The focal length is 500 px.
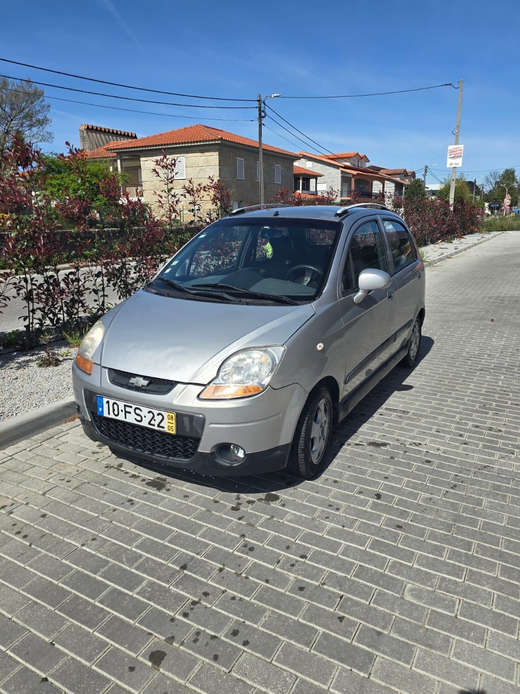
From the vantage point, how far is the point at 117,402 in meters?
3.12

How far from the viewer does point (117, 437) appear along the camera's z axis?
324 centimetres

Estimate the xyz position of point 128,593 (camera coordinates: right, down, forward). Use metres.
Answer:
(-0.66, 1.23, 2.55)

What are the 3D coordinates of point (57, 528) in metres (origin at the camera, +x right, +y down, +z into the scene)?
(-1.21, 1.08, 3.04)

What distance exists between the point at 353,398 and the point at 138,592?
2.16m

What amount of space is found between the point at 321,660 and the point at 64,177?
32.4 m

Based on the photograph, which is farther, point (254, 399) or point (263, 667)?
point (254, 399)

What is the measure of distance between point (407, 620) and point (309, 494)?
43.7 inches

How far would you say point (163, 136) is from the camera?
3827 cm

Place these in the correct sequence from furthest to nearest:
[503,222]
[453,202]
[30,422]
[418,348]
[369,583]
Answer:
[503,222], [453,202], [418,348], [30,422], [369,583]

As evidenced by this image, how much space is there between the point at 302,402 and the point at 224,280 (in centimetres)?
130

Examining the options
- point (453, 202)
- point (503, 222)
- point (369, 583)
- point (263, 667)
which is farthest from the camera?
point (503, 222)

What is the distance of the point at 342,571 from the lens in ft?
8.76

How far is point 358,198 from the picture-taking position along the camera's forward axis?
69.4 ft

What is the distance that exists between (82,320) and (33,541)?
4059mm

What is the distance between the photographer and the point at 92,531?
3008mm

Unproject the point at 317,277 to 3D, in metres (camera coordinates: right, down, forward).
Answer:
(0.43, -0.52, 3.75)

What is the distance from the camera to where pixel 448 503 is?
3.28 meters

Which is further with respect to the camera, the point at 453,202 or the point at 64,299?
the point at 453,202

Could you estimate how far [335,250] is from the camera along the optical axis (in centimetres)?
390

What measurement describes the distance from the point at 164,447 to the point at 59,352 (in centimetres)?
352

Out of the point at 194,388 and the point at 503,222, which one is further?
the point at 503,222

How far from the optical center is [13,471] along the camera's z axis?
145 inches
